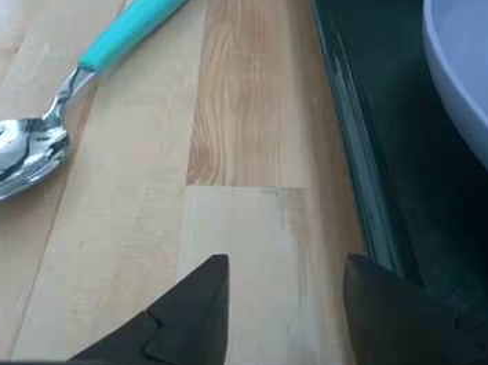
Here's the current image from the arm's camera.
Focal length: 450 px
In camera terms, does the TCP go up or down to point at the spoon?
Up
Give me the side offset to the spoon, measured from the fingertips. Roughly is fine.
Left by 9cm
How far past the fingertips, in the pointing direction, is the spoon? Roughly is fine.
5cm
